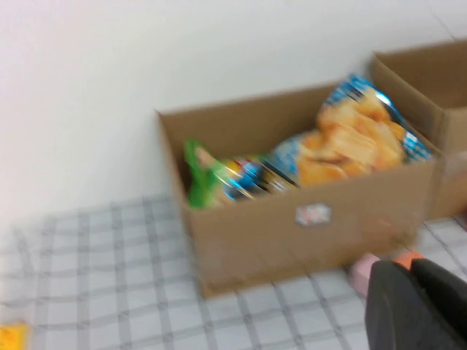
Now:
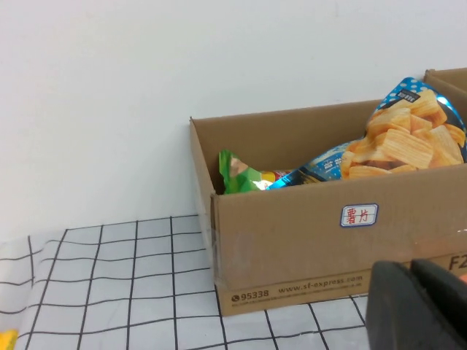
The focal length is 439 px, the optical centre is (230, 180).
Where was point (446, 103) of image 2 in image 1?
[386, 101]
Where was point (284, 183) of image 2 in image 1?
[248, 176]
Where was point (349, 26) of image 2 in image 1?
[300, 19]
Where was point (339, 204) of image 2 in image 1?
[298, 210]
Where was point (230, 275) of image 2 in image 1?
[206, 273]
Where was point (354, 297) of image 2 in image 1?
[312, 276]
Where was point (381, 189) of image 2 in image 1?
[331, 192]
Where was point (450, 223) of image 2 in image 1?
[390, 209]
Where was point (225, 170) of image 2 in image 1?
[192, 164]
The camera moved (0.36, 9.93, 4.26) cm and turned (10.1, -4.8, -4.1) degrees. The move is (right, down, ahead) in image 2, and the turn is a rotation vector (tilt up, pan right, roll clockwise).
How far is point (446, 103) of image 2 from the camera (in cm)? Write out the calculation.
Match in image 1: (386, 101)
Lens distortion: small
Without the rotation = (386, 101) rotated by (-10.1, 4.8, 4.1) degrees = (429, 191)
Shift in y = 191 - 103 = 88 px
Pixels from centre = 191 - 180 = 11 px
Depth = (focal length * move down - pixels from centre * move ahead) / shift = (439 * 9.93 - 11 * 4.26) / 88 = (4359.27 - 46.86) / 88 = 4312.41 / 88 = 49.0 cm
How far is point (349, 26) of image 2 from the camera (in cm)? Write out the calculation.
Match in image 1: (300, 19)
Lens distortion: small
Without the rotation = (300, 19) rotated by (-10.1, 4.8, 4.1) degrees = (343, 107)
Shift in y = 107 - 26 = 81 px
Pixels from centre = 107 - 180 = -73 px
Depth = (focal length * move down - pixels from centre * move ahead) / shift = (439 * 9.93 - (-73) * 4.26) / 81 = (4359.27 - (-310.98)) / 81 = 4670.25 / 81 = 57.7 cm
